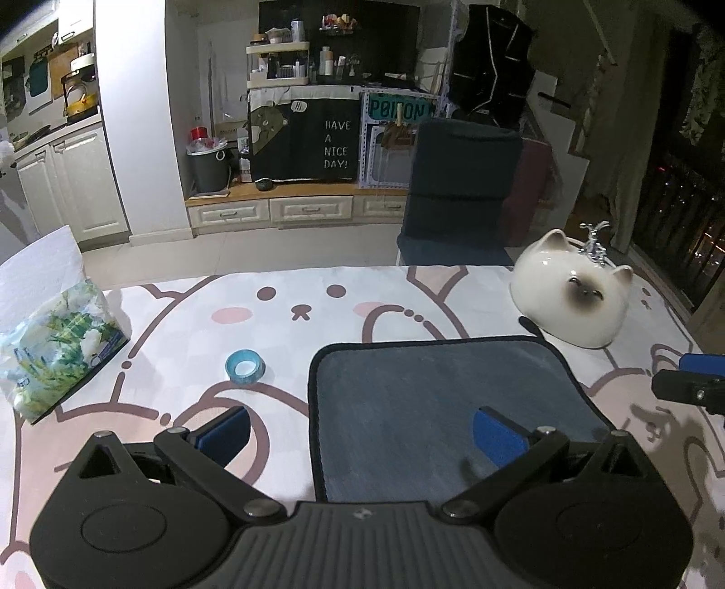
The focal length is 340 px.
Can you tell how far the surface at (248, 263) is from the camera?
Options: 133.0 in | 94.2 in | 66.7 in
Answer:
66.7 in
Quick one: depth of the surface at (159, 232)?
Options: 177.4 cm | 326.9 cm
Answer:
177.4 cm
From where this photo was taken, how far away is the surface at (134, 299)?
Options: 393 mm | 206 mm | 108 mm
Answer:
393 mm
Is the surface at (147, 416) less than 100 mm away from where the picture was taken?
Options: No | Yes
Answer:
No
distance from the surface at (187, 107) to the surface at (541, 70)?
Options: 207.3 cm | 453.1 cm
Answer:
207.3 cm
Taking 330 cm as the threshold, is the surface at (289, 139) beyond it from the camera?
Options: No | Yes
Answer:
No
